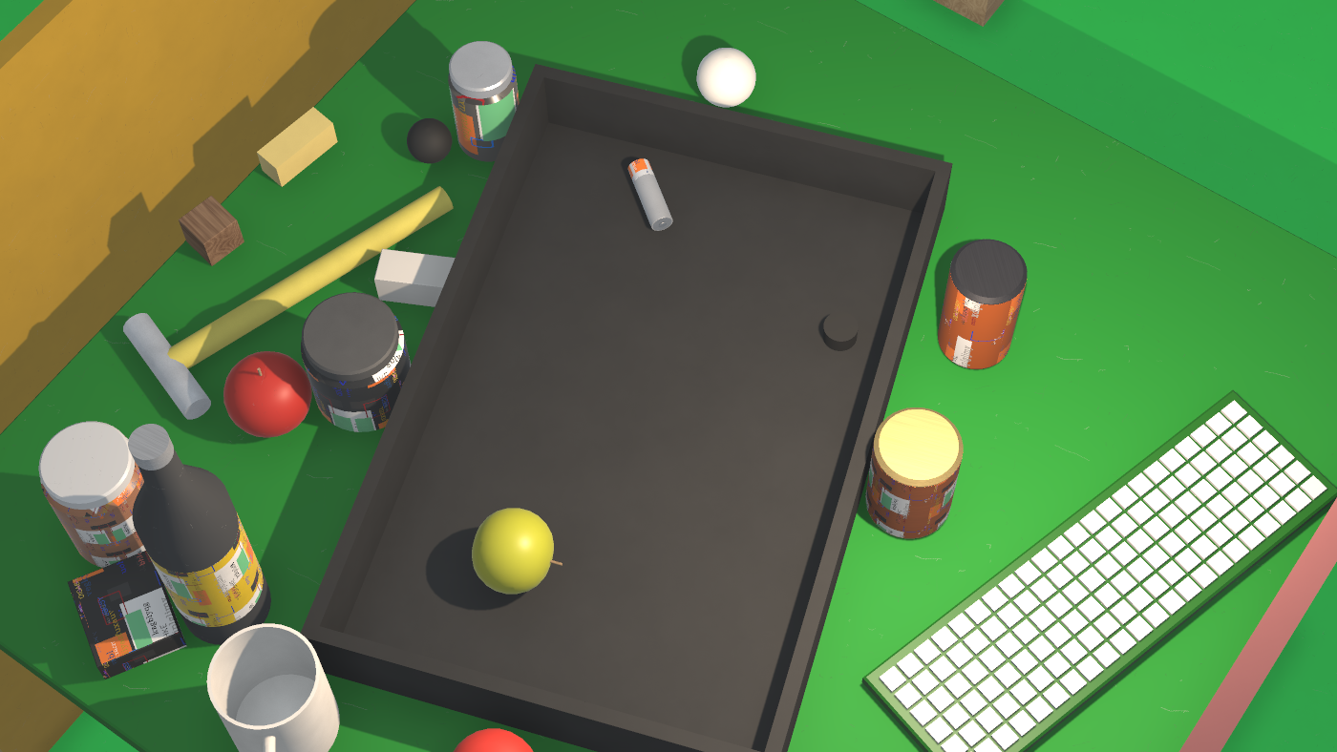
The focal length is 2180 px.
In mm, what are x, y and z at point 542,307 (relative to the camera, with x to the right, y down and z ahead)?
(-115, -62, 1999)

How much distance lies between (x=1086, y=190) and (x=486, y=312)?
1.887ft

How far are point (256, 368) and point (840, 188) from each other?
1.861ft

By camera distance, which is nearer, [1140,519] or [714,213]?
[1140,519]

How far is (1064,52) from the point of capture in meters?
3.024

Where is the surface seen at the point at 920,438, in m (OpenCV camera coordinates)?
(0.208, 0.052, 1.808)

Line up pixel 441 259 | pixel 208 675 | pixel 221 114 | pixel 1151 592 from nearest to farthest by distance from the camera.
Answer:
pixel 208 675 → pixel 1151 592 → pixel 441 259 → pixel 221 114

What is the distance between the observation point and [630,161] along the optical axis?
207.6 centimetres

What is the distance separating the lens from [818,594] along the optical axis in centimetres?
178.0

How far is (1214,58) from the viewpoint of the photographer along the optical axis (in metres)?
3.016

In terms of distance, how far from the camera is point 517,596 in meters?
1.860

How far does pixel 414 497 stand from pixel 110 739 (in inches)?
33.24

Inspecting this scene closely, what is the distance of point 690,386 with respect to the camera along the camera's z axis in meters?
1.957

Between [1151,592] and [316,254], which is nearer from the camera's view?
[1151,592]

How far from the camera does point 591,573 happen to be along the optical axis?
1.870 m

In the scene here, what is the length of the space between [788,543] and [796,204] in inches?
13.75

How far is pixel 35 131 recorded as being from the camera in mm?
1908
